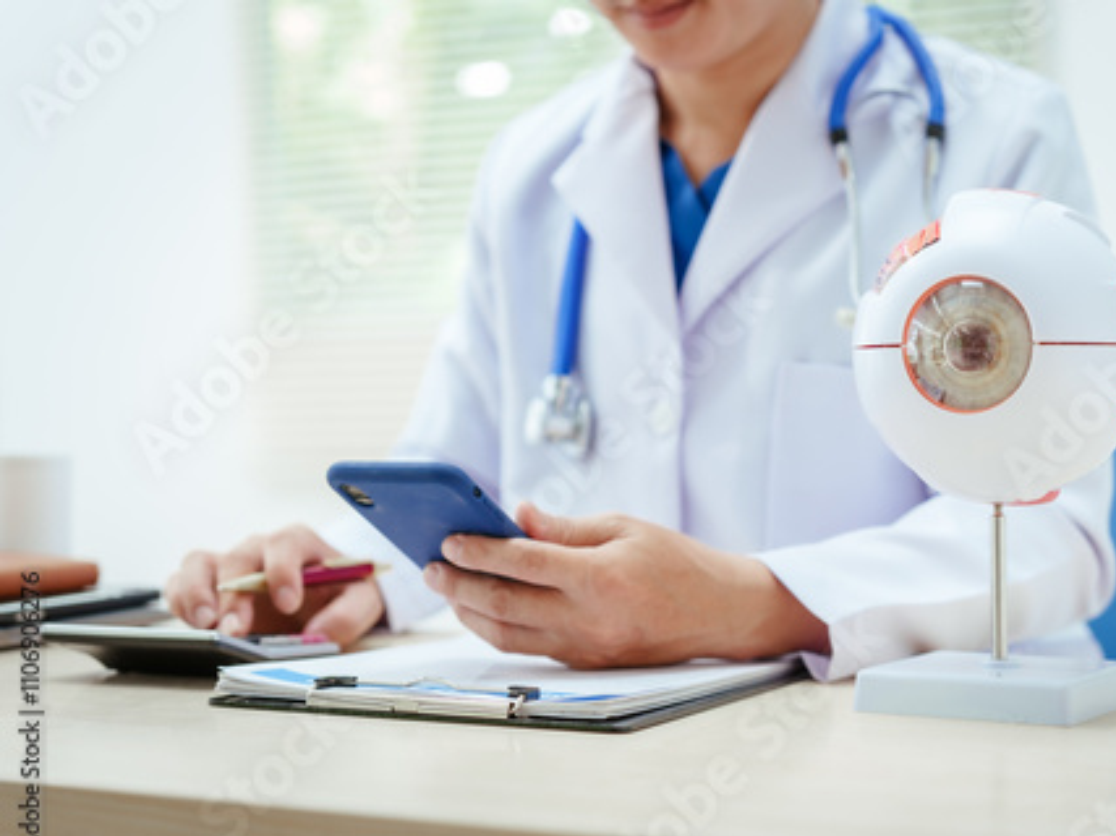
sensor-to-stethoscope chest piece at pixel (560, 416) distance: 1.376 metres
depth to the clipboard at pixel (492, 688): 0.977 metres
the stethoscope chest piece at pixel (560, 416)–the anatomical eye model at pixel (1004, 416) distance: 0.474 metres
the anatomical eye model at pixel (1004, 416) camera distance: 0.953 metres
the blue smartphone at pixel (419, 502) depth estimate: 0.991 metres
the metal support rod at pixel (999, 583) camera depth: 0.991 metres
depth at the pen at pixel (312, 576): 1.228 metres
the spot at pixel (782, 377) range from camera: 1.322 metres
